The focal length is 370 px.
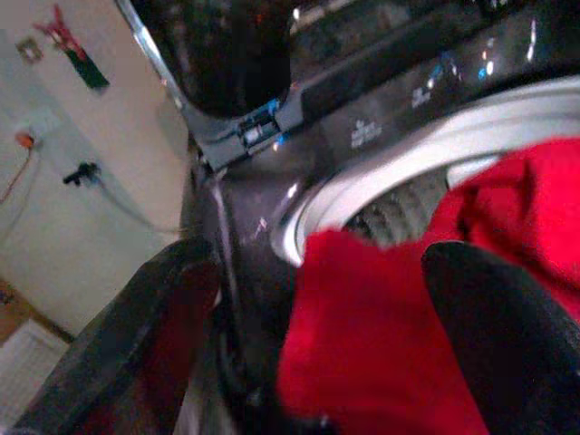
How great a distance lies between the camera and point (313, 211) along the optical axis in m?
0.433

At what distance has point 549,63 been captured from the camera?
428 mm

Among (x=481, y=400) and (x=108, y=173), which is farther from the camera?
(x=108, y=173)

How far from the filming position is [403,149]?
19.52 inches

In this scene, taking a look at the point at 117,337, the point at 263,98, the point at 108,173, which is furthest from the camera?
the point at 108,173

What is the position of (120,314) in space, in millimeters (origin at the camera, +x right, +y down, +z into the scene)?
(-31, 17, 65)

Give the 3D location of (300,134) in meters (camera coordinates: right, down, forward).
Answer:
(0.008, -0.095, 0.422)

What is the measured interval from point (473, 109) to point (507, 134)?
0.224 ft

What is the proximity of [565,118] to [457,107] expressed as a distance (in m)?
0.153

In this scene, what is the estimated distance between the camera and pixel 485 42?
1.366 feet

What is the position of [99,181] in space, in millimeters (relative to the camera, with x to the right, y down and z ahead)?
(-566, -105, 1071)

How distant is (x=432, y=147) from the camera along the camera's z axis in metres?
0.507

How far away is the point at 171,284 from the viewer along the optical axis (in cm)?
7.3

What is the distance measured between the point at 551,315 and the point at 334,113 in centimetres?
38.5

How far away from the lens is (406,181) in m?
0.533

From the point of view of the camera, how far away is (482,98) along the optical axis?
45.0 cm

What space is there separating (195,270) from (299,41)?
0.370 m

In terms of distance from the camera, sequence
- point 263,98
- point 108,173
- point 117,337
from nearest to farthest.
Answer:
1. point 117,337
2. point 263,98
3. point 108,173

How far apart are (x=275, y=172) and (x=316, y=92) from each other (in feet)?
0.325

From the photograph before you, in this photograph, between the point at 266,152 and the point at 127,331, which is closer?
the point at 127,331

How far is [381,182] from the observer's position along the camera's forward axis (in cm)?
50.6

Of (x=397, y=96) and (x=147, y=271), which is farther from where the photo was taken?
(x=397, y=96)

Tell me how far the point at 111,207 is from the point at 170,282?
115.5cm
